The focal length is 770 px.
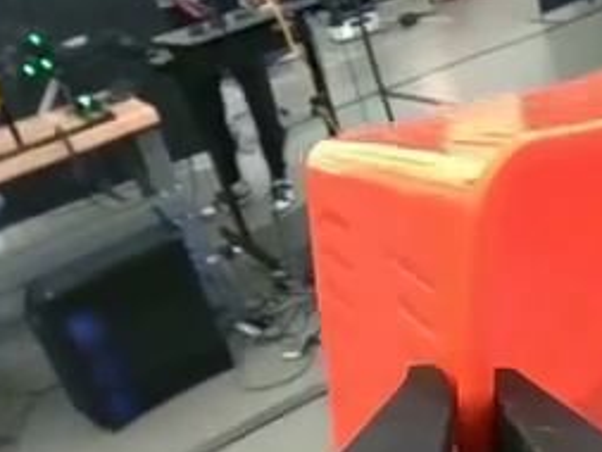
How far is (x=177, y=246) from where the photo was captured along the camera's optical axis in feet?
7.848

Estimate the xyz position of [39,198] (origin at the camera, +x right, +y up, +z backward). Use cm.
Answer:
(-105.7, 10.5, -332.6)

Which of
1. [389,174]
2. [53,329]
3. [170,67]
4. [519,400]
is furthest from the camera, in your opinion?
[170,67]

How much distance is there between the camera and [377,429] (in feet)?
0.265

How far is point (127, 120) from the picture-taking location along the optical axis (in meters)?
2.428

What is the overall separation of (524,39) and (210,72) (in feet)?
10.008

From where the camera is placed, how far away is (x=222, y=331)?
255.2 centimetres

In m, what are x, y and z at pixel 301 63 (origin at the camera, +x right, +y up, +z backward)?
(0.009, 0.595, -2.895)

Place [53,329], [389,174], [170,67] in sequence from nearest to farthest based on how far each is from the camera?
1. [389,174]
2. [53,329]
3. [170,67]

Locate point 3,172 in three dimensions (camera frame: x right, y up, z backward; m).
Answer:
(-0.842, 0.149, -2.345)

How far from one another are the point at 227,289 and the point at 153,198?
47.7 centimetres

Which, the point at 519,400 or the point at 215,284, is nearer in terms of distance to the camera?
the point at 519,400

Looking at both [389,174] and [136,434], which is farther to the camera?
[136,434]

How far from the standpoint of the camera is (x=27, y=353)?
9.349ft

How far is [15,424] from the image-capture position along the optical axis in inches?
103.54

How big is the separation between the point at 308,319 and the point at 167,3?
3.804 ft

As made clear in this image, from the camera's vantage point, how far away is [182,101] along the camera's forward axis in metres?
3.170

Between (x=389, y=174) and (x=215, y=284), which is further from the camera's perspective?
(x=215, y=284)

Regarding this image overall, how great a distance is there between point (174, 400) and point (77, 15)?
2235mm

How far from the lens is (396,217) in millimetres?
109

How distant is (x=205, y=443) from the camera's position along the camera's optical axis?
2.193m

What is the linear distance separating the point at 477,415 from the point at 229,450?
213.3 centimetres
